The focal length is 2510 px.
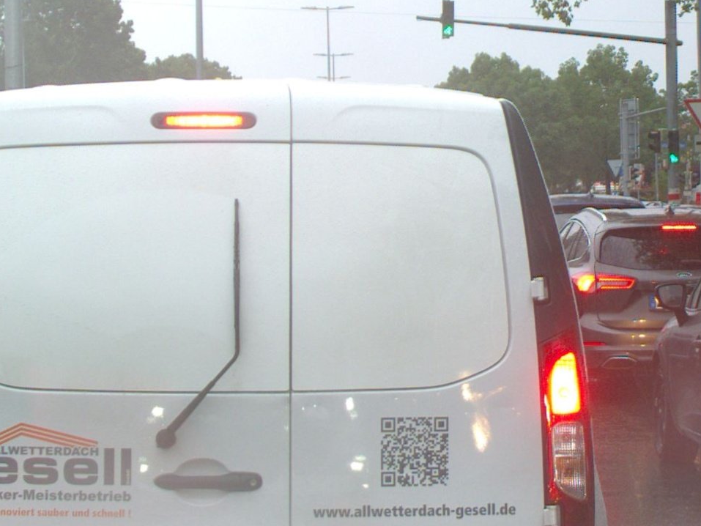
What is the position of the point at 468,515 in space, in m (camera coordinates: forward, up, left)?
(5.52, -0.55, -0.26)

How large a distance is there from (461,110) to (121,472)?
111 cm

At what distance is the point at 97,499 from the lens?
216 inches

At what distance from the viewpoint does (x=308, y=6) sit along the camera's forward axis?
5467mm

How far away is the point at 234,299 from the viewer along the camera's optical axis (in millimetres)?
5501

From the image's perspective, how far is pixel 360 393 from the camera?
217 inches

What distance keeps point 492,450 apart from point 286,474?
1.50 ft

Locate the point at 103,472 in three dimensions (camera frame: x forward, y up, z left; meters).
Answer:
(5.52, -0.46, 0.54)

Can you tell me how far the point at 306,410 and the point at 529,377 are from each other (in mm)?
496

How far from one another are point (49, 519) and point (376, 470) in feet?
2.38

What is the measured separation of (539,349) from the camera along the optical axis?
5.53 metres

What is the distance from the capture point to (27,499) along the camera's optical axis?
5485 millimetres

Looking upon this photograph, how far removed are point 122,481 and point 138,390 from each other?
0.66 feet

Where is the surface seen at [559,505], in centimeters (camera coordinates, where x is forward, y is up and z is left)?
(550, -53, -46)

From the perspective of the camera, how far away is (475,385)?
550 cm

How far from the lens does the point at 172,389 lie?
18.0 ft

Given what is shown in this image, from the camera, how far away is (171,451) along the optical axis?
5.47 m

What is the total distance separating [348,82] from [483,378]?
71 cm
